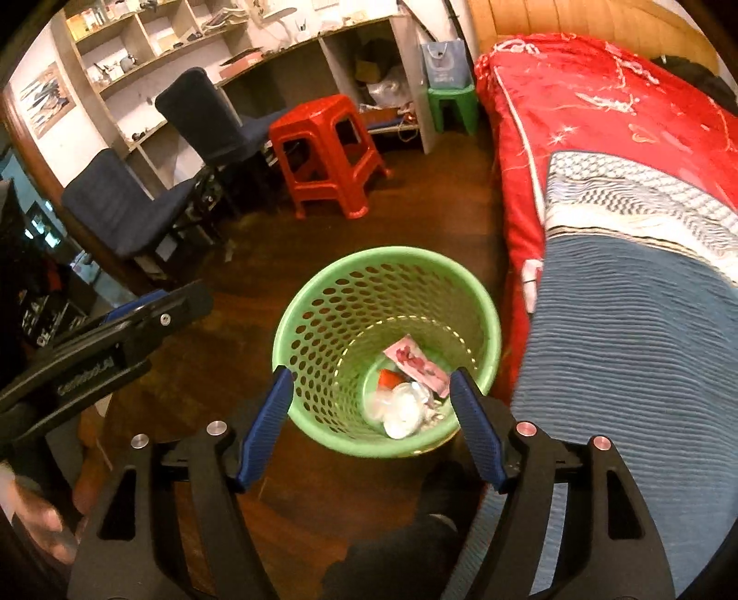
pixel (519, 81) depth estimate - 50cm.
depth order pixel (474, 229) vs pixel (522, 213) - farther - Pixel (474, 229).
pixel (305, 376) distance to camera - 37cm.
greater camera distance (pixel (286, 473), pixel (241, 307)) - Pixel (241, 307).
